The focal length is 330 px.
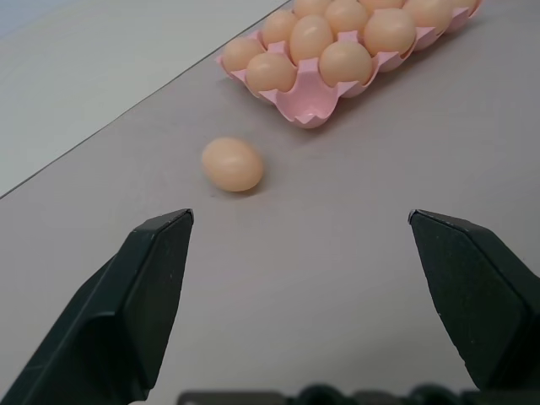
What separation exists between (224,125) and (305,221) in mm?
134

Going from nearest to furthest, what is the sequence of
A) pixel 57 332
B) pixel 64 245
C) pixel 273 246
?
pixel 57 332 → pixel 273 246 → pixel 64 245

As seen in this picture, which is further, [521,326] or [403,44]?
[403,44]

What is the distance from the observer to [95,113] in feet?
1.189

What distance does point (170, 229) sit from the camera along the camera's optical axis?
0.271 feet

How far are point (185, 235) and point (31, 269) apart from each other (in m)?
0.231

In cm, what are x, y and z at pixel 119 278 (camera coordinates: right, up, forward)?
(-2.9, -1.4, 6.3)

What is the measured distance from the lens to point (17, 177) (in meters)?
0.326

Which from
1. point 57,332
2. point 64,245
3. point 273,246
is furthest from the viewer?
point 64,245

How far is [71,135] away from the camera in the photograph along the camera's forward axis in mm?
349

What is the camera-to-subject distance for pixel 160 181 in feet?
0.919

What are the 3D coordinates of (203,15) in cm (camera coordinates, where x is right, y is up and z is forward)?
(-9.1, 25.7, 44.9)

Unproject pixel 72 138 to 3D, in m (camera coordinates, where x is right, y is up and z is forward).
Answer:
(-0.208, 0.068, 0.344)

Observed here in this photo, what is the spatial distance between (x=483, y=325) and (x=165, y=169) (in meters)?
0.263

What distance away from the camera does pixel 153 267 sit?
0.069 meters

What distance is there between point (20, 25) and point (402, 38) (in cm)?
62.0

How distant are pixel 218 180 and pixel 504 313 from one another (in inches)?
8.01

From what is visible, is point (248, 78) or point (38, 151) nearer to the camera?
point (248, 78)

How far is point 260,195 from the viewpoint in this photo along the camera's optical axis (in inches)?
9.80

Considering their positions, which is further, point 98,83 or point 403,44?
point 98,83

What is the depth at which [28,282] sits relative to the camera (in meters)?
0.248

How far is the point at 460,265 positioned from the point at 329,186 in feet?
0.544

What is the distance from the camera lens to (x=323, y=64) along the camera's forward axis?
274mm
